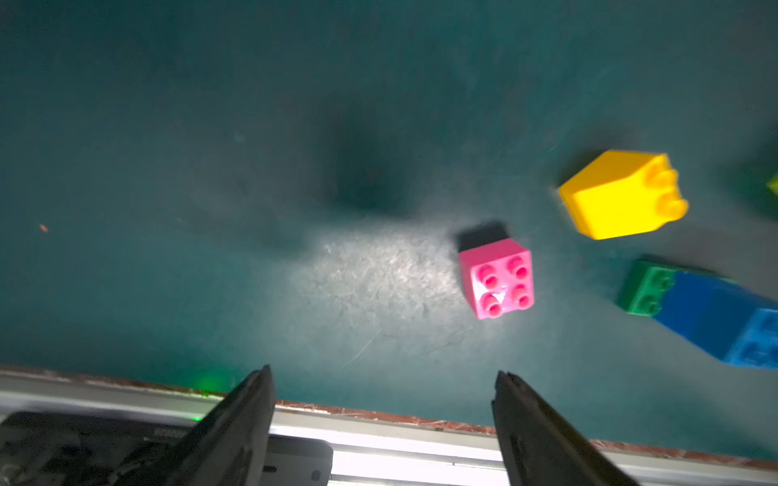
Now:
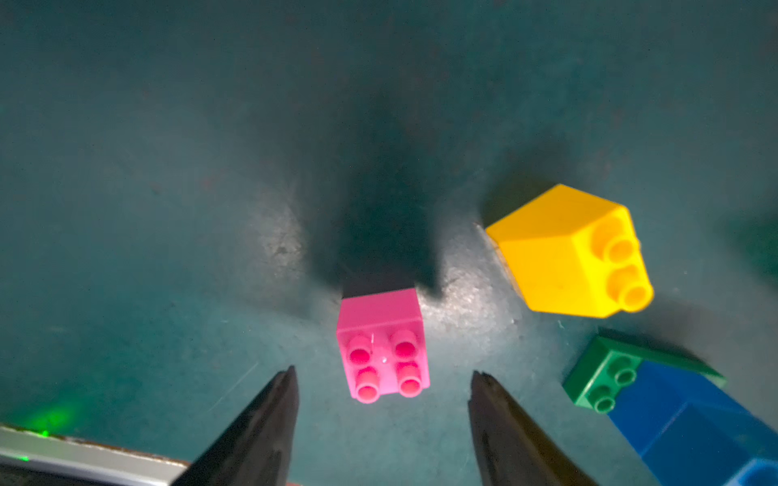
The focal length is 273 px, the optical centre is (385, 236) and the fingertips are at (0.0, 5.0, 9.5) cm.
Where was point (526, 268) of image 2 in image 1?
[595, 207]
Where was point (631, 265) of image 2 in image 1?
[672, 190]
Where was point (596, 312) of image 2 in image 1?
[648, 227]
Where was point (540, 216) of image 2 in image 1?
[601, 170]
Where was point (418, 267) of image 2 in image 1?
[509, 224]
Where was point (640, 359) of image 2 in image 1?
[675, 270]
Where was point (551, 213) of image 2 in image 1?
[610, 167]
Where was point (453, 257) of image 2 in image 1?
[534, 213]
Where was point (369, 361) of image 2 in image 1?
[496, 285]
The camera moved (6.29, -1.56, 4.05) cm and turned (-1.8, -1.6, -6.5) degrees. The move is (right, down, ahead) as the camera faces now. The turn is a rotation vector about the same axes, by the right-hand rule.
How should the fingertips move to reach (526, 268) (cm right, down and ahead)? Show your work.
Same point in image 1: (595, 207)
Lens distortion: small
With the camera's turn undone = (595, 207) rotated by (1.8, 1.6, 6.5) degrees = (610, 223)
Parallax in x = 610 - 526 = 84 px
Pixels from centre = 610 - 385 = 225 px
Depth = (focal length · move right - pixels from centre · move ahead) / parallax = (273 · 6.29 - 225 · 4.05) / 84 = (1717.17 - 911.25) / 84 = 805.92 / 84 = 9.6 cm
Right of the camera = (x - centre x) · depth / focal length = (526 - 385) · 9.6 / 273 = 5.0 cm
Down from the camera = (y - centre y) · depth / focal length = (268 - 236) · 9.6 / 273 = 1.1 cm
Offset = (right, down, depth) - fingertips = (5.0, 1.1, 9.6) - (0.0, 5.0, 9.5) = (5.0, -3.9, 0.1) cm
Between the fingers? no
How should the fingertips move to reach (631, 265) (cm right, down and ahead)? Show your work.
Same point in image 1: (672, 190)
Lens distortion: small
With the camera's turn undone = (672, 190) rotated by (1.8, 1.6, 6.5) degrees = (694, 214)
Parallax in x = 694 - 631 = 63 px
Pixels from centre = 694 - 385 = 309 px
Depth = (focal length · move right - pixels from centre · move ahead) / parallax = (273 · 6.29 - 309 · 4.05) / 63 = (1717.17 - 1251.45) / 63 = 465.72 / 63 = 7.4 cm
Right of the camera = (x - centre x) · depth / focal length = (631 - 385) · 7.4 / 273 = 6.7 cm
Down from the camera = (y - centre y) · depth / focal length = (265 - 236) · 7.4 / 273 = 0.8 cm
Offset = (right, down, depth) - fingertips = (6.7, 0.8, 7.4) - (0.0, 5.0, 9.5) = (6.7, -4.2, -2.1) cm
Between the fingers? no
